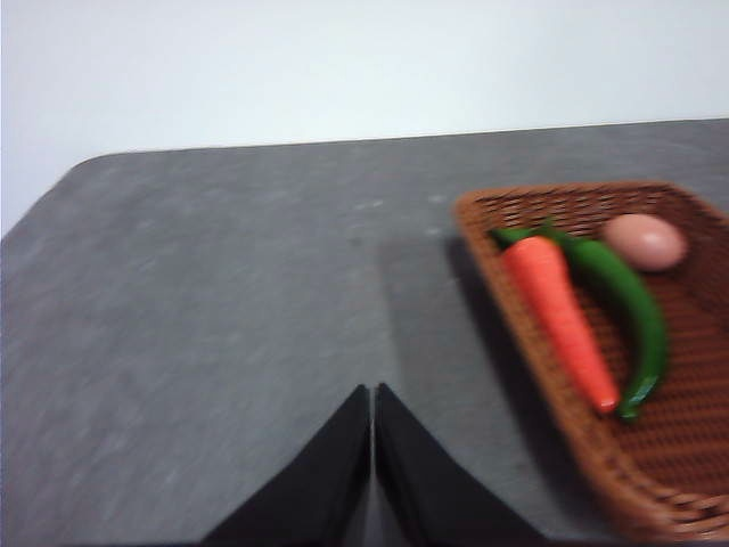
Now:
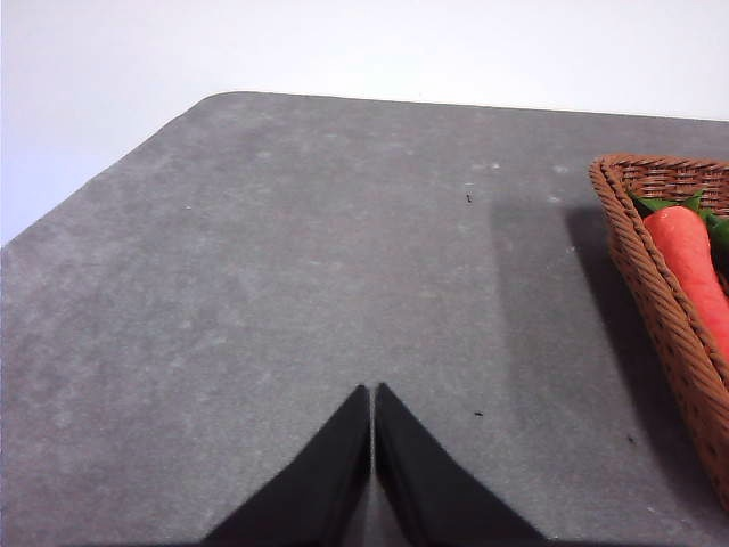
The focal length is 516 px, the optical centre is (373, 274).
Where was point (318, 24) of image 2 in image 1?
[183, 80]
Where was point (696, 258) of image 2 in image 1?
[550, 285]
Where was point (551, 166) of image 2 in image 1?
[427, 197]
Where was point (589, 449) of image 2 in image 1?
hidden
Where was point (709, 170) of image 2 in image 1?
[555, 194]
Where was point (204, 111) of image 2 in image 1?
[74, 182]
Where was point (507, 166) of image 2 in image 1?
[387, 202]
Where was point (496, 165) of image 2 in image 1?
[377, 203]
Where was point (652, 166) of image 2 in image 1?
[507, 198]
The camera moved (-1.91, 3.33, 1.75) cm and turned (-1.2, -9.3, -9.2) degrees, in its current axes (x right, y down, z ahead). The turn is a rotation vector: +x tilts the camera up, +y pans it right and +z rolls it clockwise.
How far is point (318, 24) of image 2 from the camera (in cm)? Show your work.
In image 1: (183, 80)
Lens distortion: small
Without the rotation = (183, 80) rotated by (1.2, 9.3, 9.2) degrees = (305, 55)
Disparity in y = 55 - 24 = 31 px
Pixels from centre = 55 - 274 = -219 px
Depth = (focal length * move down - pixels from centre * move ahead) / disparity = (516 * 3.33 - (-219) * 1.75) / 31 = (1718.28 - (-383.25)) / 31 = 2101.53 / 31 = 67.8 cm
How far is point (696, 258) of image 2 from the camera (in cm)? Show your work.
In image 1: (550, 285)
Lens distortion: small
Without the rotation = (550, 285) rotated by (1.2, 9.3, 9.2) degrees = (646, 312)
Disparity in y = 312 - 258 = 54 px
Pixels from centre = 312 - 274 = 38 px
Depth = (focal length * move down - pixels from centre * move ahead) / disparity = (516 * 3.33 - 38 * 1.75) / 54 = (1718.28 - 66.5) / 54 = 1651.78 / 54 = 30.6 cm
